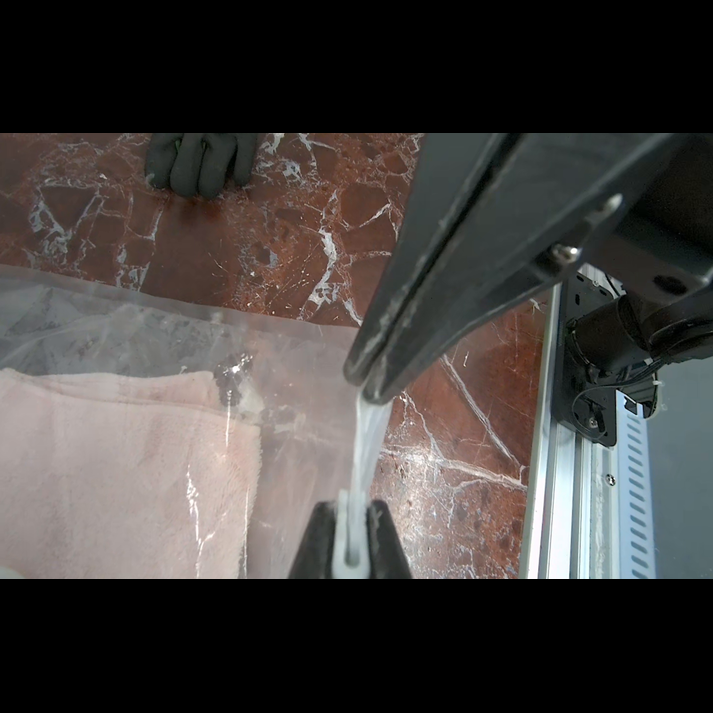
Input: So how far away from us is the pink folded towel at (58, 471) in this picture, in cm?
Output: 18.3
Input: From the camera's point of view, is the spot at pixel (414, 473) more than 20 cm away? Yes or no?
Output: yes
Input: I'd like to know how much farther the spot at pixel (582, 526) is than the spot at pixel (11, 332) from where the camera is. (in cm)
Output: 8.8
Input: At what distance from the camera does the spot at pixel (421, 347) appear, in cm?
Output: 7.4
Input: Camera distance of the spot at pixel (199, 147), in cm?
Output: 31.1
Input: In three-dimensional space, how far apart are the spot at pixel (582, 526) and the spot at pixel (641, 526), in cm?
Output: 7.1
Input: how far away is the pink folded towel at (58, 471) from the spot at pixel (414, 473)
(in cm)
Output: 23.6
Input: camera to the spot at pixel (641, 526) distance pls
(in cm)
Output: 33.4
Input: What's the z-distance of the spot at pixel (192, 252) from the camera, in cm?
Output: 29.0
